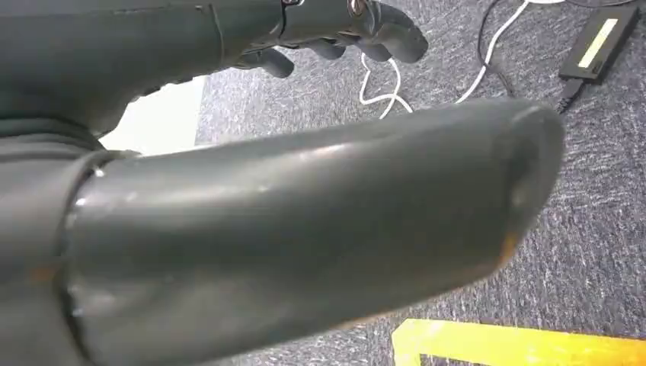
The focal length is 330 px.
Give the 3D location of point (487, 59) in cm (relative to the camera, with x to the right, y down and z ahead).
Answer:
(28.6, -23.5, 59.4)

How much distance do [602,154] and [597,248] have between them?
13.0 centimetres

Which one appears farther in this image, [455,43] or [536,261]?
[455,43]

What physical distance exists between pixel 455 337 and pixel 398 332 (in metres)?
0.104

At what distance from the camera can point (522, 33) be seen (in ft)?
1.863

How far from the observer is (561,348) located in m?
0.427

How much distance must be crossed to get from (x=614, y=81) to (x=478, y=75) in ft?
0.662

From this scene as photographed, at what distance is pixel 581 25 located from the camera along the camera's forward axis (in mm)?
511

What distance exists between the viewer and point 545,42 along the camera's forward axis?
54.1 cm

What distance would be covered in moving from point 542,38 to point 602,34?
0.291 ft

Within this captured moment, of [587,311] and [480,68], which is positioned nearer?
[587,311]

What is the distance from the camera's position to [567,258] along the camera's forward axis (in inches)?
17.53

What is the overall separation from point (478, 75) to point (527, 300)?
390mm

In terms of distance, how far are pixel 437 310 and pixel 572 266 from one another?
0.207m

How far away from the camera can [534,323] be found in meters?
0.454

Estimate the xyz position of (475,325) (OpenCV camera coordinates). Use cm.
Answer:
(22.1, 20.9, 49.9)

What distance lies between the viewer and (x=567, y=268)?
44.3 centimetres

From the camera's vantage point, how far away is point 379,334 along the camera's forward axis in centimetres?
60.7

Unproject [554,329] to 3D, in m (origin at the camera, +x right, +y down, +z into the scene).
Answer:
(0.301, 0.189, 0.438)

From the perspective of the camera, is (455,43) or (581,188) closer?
(581,188)

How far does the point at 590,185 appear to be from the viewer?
44.6cm
